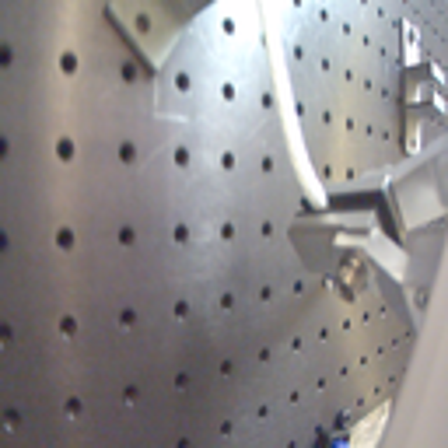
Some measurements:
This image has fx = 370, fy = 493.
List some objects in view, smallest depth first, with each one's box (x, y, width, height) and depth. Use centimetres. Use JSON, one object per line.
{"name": "metal bracket", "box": [105, 0, 105, 74], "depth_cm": 13.8}
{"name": "metal bracket", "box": [402, 18, 46, 136], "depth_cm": 26.3}

